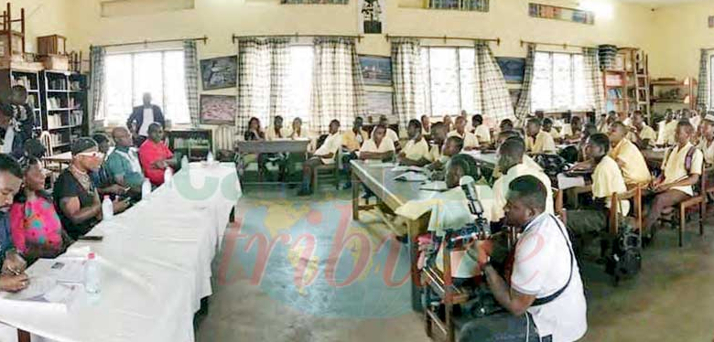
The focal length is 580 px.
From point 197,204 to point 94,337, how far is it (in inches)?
89.7

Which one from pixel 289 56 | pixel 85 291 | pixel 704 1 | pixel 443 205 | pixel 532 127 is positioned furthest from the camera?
pixel 704 1

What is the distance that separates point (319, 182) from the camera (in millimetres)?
9094

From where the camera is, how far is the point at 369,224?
6384 millimetres

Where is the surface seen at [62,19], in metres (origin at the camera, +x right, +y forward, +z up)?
(-4.94, 9.79, 2.54)

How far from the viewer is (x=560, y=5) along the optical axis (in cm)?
1152

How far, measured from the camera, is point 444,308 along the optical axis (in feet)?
11.6

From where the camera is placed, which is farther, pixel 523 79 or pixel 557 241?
pixel 523 79

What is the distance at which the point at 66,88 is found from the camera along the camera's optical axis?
946 cm

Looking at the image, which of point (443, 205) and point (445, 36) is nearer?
point (443, 205)

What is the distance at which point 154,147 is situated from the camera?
237 inches

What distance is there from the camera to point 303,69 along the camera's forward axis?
977cm

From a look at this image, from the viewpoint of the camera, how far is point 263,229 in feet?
20.3

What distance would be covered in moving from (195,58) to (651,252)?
7.39 meters

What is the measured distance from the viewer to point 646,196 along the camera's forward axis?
5.26 meters

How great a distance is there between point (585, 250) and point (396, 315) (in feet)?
7.33

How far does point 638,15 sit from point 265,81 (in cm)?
878

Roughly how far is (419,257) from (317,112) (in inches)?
253

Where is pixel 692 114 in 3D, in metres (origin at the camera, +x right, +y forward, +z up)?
(6.21, 10.76, 1.04)

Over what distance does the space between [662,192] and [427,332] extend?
117 inches

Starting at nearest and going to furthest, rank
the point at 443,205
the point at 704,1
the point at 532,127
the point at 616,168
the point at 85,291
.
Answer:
the point at 85,291
the point at 443,205
the point at 616,168
the point at 532,127
the point at 704,1

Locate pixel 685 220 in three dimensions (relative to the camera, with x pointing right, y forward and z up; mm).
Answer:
(3409, 6035, -519)

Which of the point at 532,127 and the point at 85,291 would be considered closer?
the point at 85,291
